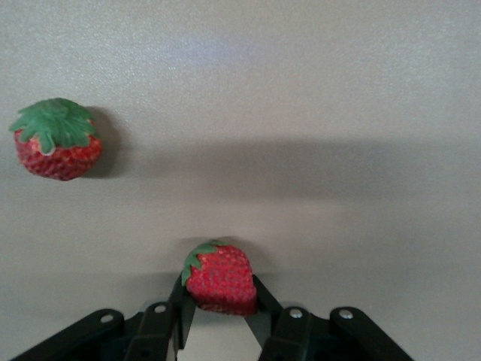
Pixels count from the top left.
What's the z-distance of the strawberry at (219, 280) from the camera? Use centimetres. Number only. 13.2
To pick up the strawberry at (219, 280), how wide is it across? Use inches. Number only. 1.3
